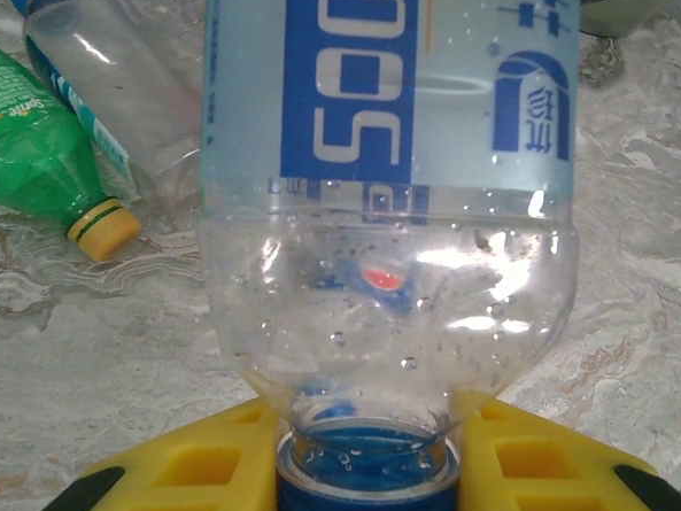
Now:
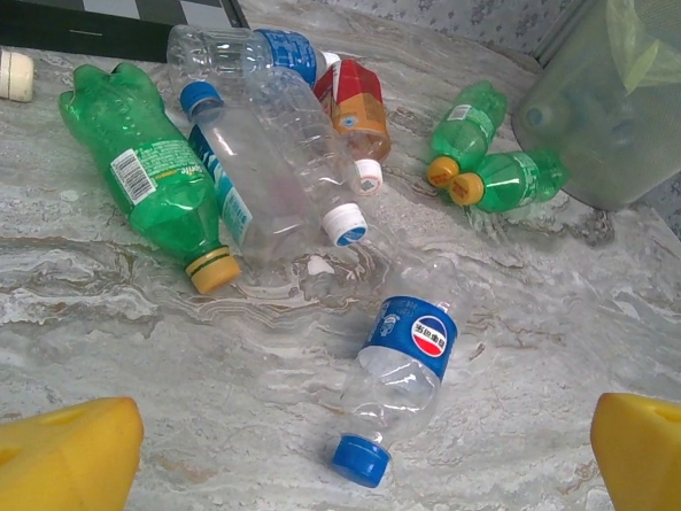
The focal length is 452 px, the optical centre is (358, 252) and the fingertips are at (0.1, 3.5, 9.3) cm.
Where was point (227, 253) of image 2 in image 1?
[117, 205]
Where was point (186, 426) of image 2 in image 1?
[113, 421]
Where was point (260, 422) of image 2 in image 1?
[202, 396]
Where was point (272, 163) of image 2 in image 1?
[146, 72]
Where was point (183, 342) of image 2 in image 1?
[90, 324]
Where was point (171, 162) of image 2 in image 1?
out of view
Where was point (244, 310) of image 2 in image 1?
[161, 267]
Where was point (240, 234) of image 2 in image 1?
[128, 177]
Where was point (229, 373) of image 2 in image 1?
[154, 348]
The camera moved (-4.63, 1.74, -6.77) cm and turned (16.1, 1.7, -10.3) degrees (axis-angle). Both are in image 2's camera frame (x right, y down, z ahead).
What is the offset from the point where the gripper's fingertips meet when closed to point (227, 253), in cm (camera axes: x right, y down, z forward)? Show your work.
In image 1: (117, 205)
Lens distortion: small
With the camera's turn undone = (117, 205) rotated by (-16.1, -1.7, 10.3) degrees = (101, 288)
Parallax in x = 101 - 227 = -126 px
Pixels from centre = 101 - 358 = -257 px
Depth = (focal length * move right - pixels from centre * move ahead) / parallax = (452 * (-4.63) - (-257) * (-6.77)) / (-126) = (-2092.76 - 1739.89) / (-126) = -3832.65 / (-126) = 30.4 cm
Right of the camera = (x - centre x) * depth / focal length = (227 - 358) * 30.4 / 452 = -8.8 cm
Down from the camera = (y - centre y) * depth / focal length = (253 - 252) * 30.4 / 452 = 0.1 cm
Offset = (right, down, depth) - fingertips = (-8.8, 0.1, 30.4) - (0.1, 3.5, 9.3) = (-8.9, -3.4, 21.1) cm
Is that point where the fingertips would close? no
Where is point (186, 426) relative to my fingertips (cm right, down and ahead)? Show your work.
In image 1: (113, 421)
Lens distortion: small
With the camera's turn undone = (113, 421) rotated by (-16.1, -1.7, 10.3) degrees = (13, 532)
Parallax in x = 13 - 186 = -173 px
Pixels from centre = 13 - 358 = -345 px
Depth = (focal length * move right - pixels from centre * move ahead) / parallax = (452 * (-4.63) - (-345) * (-6.77)) / (-173) = (-2092.76 - 2335.65) / (-173) = -4428.41 / (-173) = 25.6 cm
Right of the camera: about -9.8 cm
Down from the camera: about 10.0 cm
Offset = (right, down, depth) - fingertips = (-9.8, 10.0, 25.6) - (0.1, 3.5, 9.3) = (-9.9, 6.5, 16.3) cm
Is that point where the fingertips would close? no
